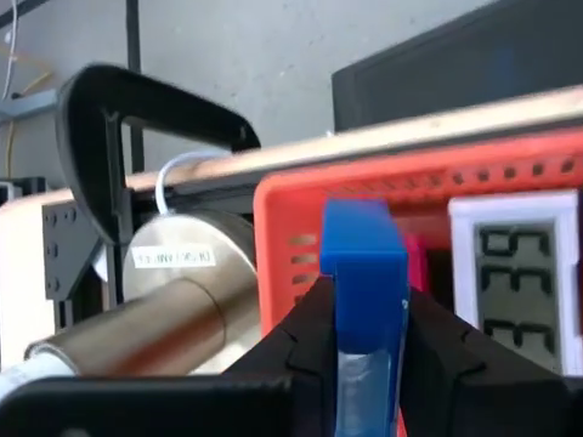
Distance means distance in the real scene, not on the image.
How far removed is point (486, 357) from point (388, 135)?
105mm

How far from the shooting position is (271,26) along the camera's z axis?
0.95 m

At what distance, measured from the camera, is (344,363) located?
0.260 feet

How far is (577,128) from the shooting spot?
112mm

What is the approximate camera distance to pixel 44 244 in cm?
23.9

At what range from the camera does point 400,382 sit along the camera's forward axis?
83 mm

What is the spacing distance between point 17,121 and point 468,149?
1.86 metres

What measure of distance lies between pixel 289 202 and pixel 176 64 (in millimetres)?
1128

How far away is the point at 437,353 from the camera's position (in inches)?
2.53

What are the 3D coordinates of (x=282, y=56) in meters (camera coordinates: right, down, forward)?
(-0.020, -0.380, 0.931)

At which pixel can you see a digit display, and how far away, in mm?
[519,285], 105 mm

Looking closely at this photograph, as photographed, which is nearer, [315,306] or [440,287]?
[315,306]

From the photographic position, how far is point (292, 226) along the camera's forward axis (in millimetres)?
130

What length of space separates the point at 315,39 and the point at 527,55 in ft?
1.95

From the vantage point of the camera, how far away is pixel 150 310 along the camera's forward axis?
0.503 ft

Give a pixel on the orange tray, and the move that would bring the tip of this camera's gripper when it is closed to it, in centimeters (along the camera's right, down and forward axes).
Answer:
(294, 248), offset (-1.8, -1.1, 2.3)

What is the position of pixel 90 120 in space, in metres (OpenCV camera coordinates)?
(-0.100, -0.049, 0.204)

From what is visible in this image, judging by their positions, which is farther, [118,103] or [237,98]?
[237,98]

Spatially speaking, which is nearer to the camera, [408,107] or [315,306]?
[315,306]
